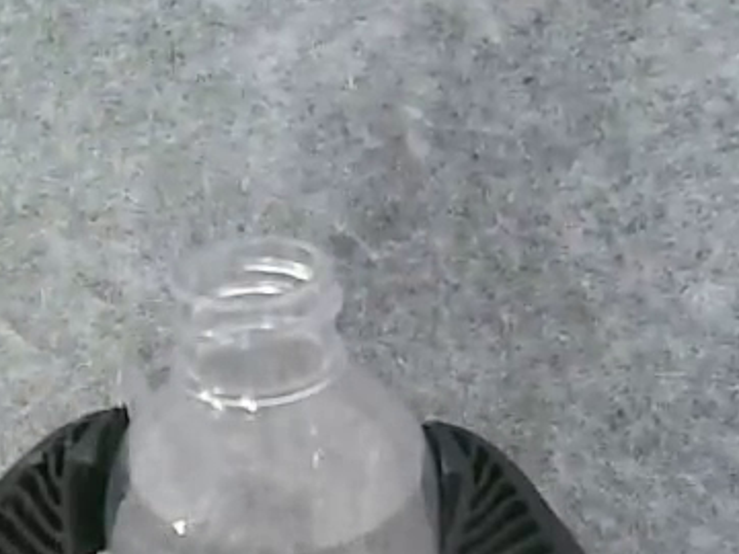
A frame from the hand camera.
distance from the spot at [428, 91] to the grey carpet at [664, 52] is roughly 52 mm
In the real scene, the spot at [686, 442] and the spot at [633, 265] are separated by 37 mm, point to point.
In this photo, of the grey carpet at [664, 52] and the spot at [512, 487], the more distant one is the grey carpet at [664, 52].
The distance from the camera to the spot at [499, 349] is 196 mm.
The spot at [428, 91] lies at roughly 212 mm from the camera.
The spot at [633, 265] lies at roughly 198 mm from the camera.
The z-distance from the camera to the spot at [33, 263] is 208 mm.
